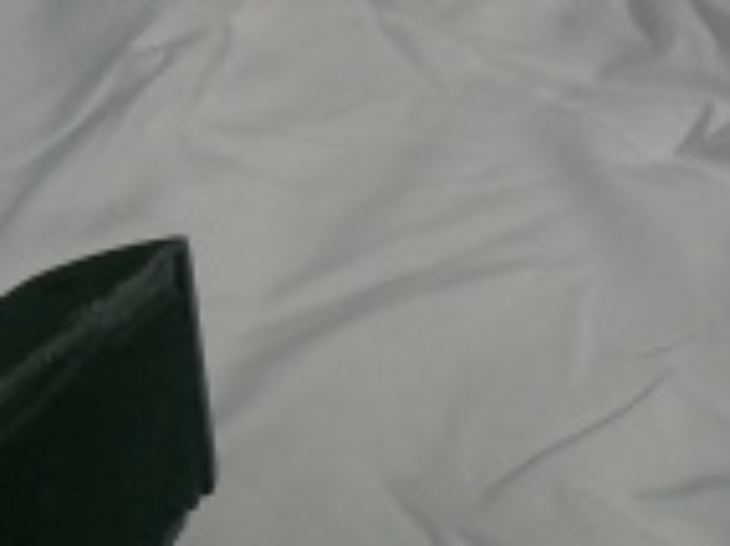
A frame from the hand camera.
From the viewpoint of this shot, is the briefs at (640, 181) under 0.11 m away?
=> nope
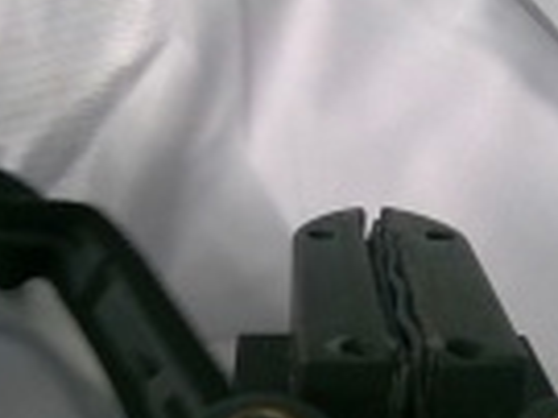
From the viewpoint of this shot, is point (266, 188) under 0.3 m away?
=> yep
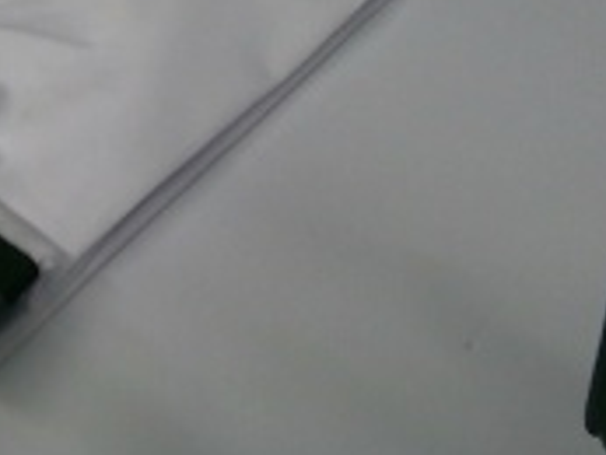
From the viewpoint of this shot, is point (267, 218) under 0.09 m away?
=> nope
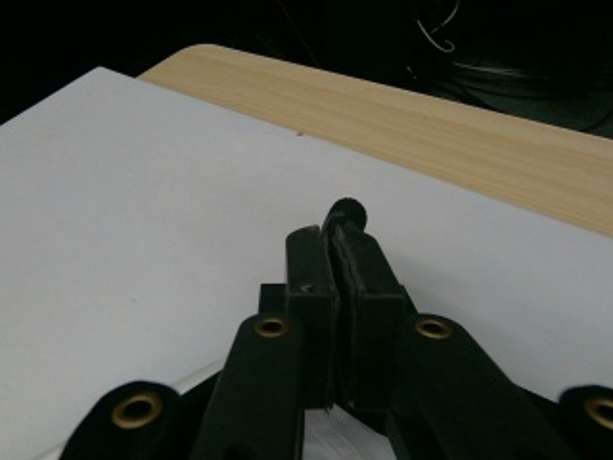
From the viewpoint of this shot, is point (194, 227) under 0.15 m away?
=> nope
